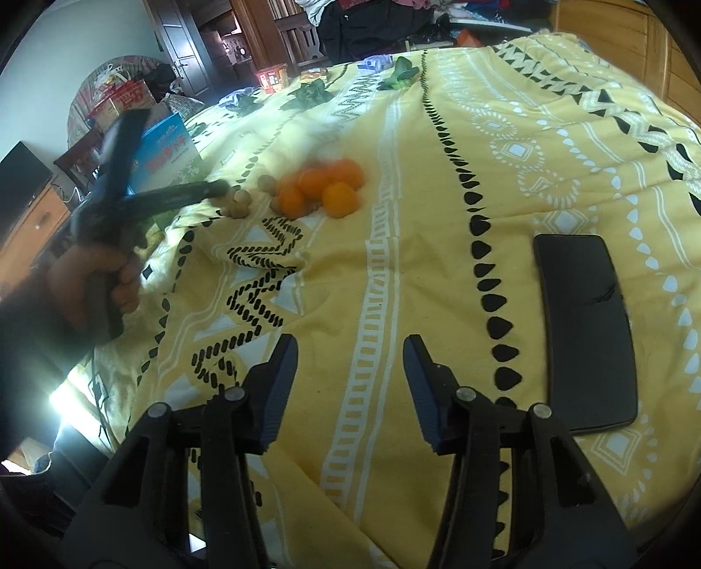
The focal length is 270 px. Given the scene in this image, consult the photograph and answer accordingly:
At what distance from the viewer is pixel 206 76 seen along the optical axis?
5.962 ft

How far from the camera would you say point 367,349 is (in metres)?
0.170

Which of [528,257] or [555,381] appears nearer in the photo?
[555,381]

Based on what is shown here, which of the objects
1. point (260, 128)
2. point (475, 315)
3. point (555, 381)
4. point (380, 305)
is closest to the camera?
point (555, 381)

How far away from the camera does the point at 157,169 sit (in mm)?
335

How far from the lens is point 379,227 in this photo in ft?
0.766

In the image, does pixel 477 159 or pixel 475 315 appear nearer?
pixel 475 315

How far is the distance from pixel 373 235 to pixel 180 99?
223.2cm

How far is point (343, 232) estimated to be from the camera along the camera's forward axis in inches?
9.72

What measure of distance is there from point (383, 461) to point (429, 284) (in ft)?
0.410

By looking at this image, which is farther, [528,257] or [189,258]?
[189,258]

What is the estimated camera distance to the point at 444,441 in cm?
6.1

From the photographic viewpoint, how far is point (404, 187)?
0.873 feet

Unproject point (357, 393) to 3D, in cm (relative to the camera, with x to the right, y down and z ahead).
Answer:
(0.7, 6.9, 15.1)

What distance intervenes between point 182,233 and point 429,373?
0.334 metres

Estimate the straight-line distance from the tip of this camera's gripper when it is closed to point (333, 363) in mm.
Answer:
43

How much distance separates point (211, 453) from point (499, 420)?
3.21 inches

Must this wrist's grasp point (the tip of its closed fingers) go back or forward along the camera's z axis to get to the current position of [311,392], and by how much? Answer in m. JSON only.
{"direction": "forward", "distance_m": 0.027}

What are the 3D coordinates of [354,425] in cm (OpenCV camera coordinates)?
(0.5, 8.4, 13.8)

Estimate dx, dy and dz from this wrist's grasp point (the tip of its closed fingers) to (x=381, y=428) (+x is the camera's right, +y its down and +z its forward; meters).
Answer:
(0.019, 0.047, 0.004)

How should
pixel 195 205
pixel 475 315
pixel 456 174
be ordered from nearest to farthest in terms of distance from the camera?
1. pixel 475 315
2. pixel 456 174
3. pixel 195 205

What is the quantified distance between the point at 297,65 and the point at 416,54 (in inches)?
42.64

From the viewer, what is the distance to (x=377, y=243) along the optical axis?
0.727 feet

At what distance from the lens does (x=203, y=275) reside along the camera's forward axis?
0.260m

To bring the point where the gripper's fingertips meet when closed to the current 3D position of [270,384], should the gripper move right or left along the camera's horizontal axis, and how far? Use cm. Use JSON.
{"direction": "left", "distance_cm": 2.6}

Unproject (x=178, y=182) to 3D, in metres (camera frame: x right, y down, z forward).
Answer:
(-0.293, -0.168, 0.384)
